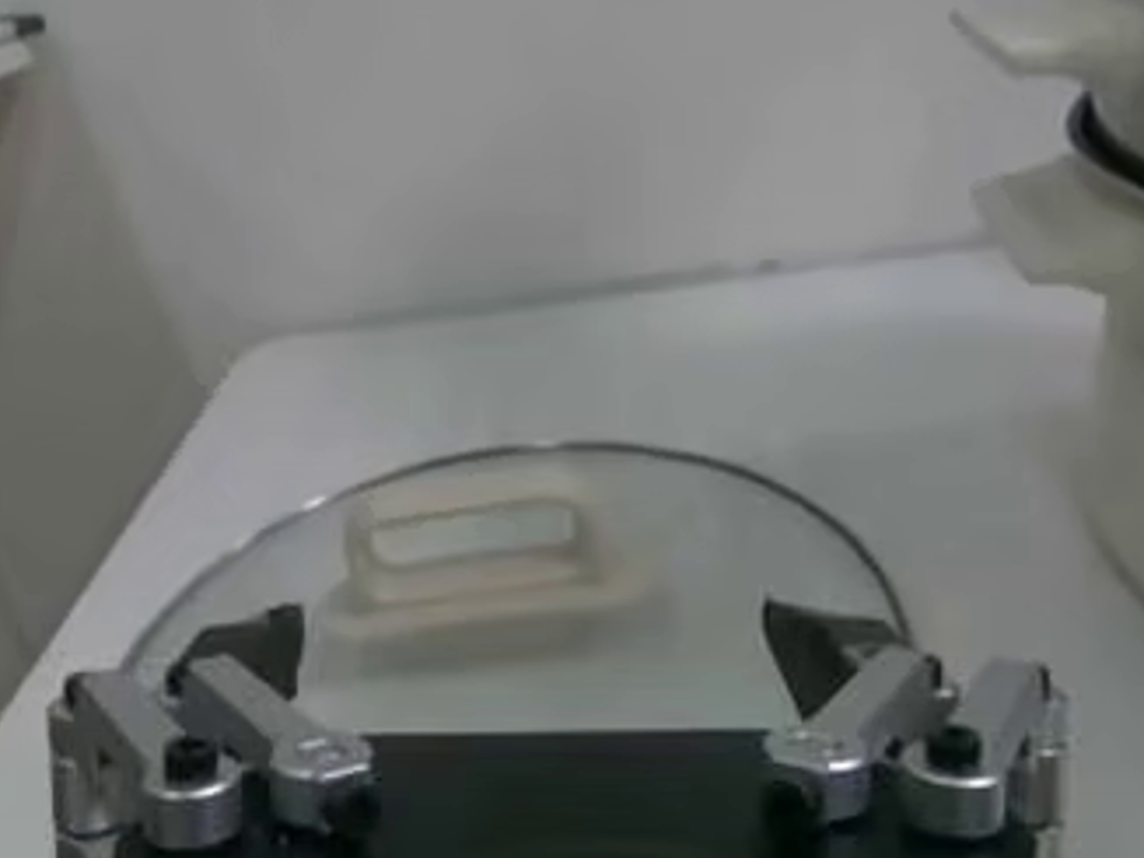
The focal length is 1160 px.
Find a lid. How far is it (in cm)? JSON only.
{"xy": [530, 586], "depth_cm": 39.2}
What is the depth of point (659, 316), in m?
0.670
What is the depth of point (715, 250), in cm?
70.1
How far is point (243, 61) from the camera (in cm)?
68.8
